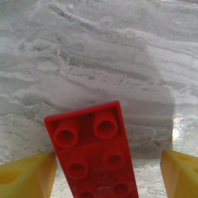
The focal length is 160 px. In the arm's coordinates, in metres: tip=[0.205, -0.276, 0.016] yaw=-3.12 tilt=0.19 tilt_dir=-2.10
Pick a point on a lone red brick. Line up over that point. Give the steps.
Lone red brick: at (92, 152)
Where the gripper would land: (107, 160)
Error right in the picture ≈ -0.009 m
Error up in the picture ≈ 0.014 m
Picture right, in the arm's axes = (cos(yaw), sin(yaw)) = (cos(-3.12), sin(-3.12)) = (-1.000, -0.022)
Picture up, in the arm's axes = (-sin(yaw), cos(yaw)) = (0.022, -1.000)
Move = error right × picture right + error up × picture up = -0.009 × (-1.000, -0.022) + 0.014 × (0.022, -1.000) = (0.009, -0.014) m
Goal = tip + move = (0.205, -0.276) + (0.009, -0.014) = (0.214, -0.290) m
Length of the move = √(0.009² + (-0.014)²) = 0.017 m
Lined up before moving (within 0.02 m)? 0.017 < 0.02, so yes
